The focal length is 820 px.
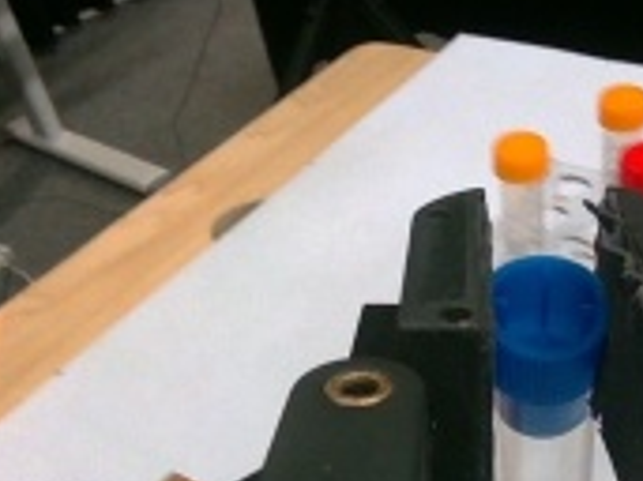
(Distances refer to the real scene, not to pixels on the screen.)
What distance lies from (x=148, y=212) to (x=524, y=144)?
1.058 ft

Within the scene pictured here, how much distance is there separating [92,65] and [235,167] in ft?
5.770

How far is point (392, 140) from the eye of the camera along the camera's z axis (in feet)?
1.774

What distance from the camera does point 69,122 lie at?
78.50 inches

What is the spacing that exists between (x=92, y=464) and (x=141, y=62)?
1.925 meters

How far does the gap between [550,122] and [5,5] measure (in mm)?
1431

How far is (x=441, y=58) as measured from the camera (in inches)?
24.34

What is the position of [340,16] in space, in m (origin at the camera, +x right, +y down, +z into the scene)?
(0.042, -0.431, 1.587)

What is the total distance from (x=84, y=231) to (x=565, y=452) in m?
1.620

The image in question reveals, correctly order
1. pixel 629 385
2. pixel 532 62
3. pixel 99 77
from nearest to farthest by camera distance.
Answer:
pixel 629 385 < pixel 532 62 < pixel 99 77

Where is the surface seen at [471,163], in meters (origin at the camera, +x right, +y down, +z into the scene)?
(0.095, -0.048, 0.504)

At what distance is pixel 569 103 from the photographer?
0.539m

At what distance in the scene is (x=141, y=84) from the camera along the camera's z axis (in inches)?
82.18

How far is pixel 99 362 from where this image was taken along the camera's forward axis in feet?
1.407

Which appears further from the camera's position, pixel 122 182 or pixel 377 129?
pixel 122 182

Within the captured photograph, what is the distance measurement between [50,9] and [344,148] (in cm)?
200.3

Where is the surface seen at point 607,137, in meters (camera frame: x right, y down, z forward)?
(0.116, -0.042, 0.318)

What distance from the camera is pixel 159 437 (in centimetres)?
38.2

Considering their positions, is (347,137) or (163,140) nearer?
(347,137)

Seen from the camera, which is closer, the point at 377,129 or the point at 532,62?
the point at 377,129

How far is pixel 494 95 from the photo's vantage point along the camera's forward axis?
22.24 inches

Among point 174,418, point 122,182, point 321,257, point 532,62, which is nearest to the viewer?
point 174,418

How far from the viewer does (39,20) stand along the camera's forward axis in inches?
90.95
